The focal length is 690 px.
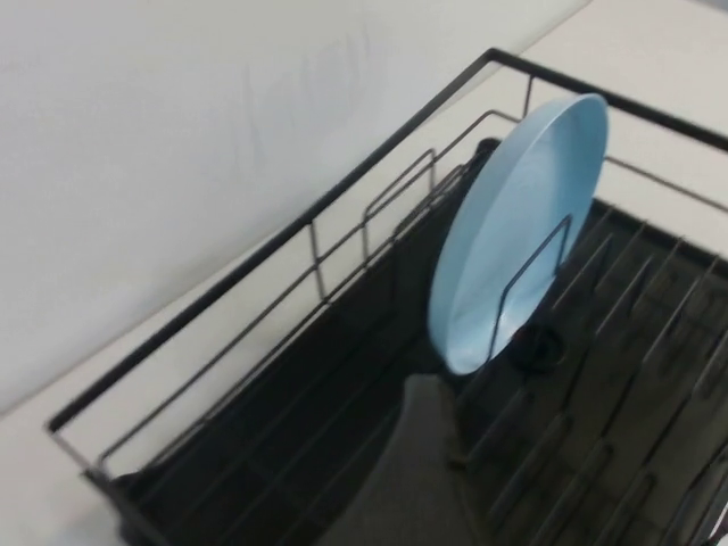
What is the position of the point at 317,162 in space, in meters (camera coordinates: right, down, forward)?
(-0.032, -0.099, 0.565)

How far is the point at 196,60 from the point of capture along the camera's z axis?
42.5cm

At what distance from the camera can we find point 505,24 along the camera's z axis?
0.651 meters

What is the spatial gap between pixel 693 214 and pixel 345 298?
29.7 centimetres

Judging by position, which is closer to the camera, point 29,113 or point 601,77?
point 29,113

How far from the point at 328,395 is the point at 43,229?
21.0 centimetres

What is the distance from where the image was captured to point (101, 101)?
392 mm

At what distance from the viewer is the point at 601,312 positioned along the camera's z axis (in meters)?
0.511

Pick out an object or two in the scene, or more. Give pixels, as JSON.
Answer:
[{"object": "plate", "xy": [518, 226]}]

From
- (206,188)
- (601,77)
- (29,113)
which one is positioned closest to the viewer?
(29,113)

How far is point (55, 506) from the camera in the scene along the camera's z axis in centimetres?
45.1

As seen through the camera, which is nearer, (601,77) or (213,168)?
(213,168)

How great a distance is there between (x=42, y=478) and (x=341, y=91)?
1.153 ft

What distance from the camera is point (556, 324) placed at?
507 mm

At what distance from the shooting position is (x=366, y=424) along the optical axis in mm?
461

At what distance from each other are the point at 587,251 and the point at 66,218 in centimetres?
38.0

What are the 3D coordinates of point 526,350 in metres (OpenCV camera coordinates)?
(0.120, 0.049, 0.490)

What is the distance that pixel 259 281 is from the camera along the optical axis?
564mm
